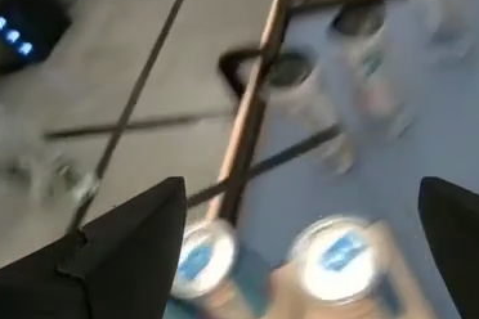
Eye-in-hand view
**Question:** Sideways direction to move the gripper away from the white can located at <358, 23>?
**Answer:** left

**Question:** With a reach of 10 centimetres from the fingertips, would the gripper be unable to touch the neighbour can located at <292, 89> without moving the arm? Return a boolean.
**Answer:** true

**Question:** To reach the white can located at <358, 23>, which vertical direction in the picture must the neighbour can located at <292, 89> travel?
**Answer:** up

